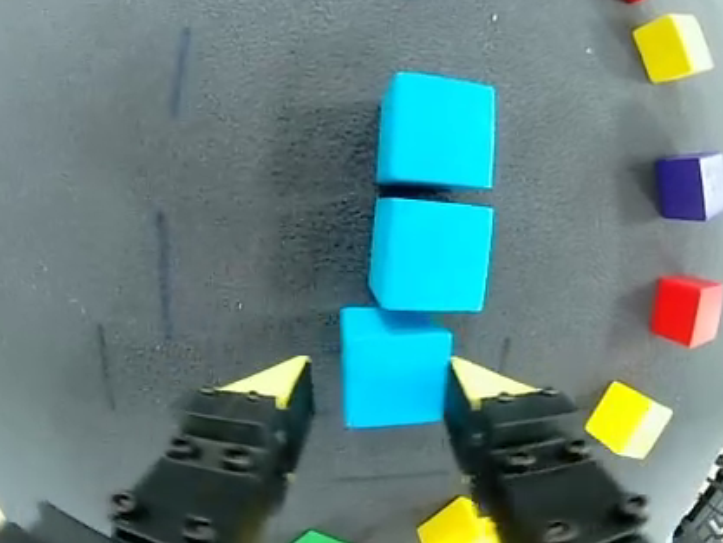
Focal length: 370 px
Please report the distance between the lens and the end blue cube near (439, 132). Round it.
In camera coordinates, the end blue cube near (439, 132) has a depth of 9 centimeters.
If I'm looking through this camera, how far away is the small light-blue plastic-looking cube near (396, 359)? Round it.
The scene depth at the small light-blue plastic-looking cube near (396, 359) is 10 centimeters.
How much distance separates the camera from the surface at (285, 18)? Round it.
The surface at (285, 18) lies at roughly 11 centimeters from the camera.
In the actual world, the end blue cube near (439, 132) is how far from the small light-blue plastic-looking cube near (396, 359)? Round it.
The real-world distance between the end blue cube near (439, 132) and the small light-blue plastic-looking cube near (396, 359) is approximately 6 centimeters.
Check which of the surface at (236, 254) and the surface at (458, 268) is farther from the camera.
Checking the surface at (236, 254) against the surface at (458, 268), the farther from the camera turns out to be the surface at (236, 254).
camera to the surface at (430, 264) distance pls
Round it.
Along the camera's viewing axis, the surface at (430, 264) is 10 centimeters out.
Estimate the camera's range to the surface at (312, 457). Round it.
Measured from the camera, the surface at (312, 457) is 14 centimeters away.
